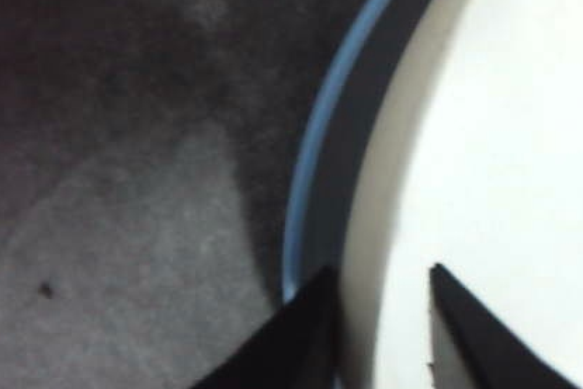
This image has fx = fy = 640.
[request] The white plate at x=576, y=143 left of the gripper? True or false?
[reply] False.
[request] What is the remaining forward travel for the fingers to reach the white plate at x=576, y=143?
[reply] 7.3 centimeters.
